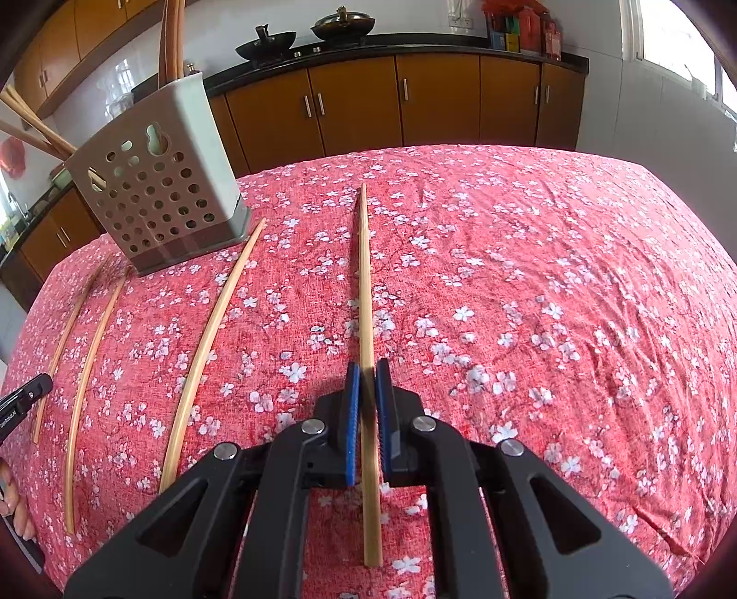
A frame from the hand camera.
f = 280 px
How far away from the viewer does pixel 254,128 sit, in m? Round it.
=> The depth is 1.05 m.
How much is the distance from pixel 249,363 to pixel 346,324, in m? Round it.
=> Close to 0.06 m.
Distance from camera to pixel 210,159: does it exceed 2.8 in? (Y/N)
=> Y
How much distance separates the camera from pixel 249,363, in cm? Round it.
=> It's 14 cm away.
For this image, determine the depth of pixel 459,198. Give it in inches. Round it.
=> 9 in.
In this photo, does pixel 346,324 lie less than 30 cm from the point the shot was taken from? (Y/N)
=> Y
